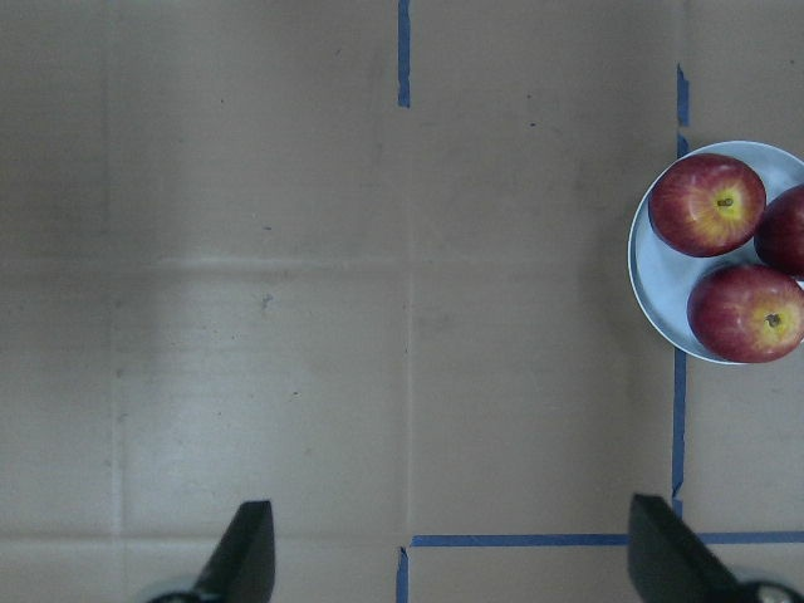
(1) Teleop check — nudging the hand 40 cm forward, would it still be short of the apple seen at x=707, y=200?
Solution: No.
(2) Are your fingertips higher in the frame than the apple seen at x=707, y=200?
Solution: No.
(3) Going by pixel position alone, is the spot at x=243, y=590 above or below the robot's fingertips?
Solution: Below.
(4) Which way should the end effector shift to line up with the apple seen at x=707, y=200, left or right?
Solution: right
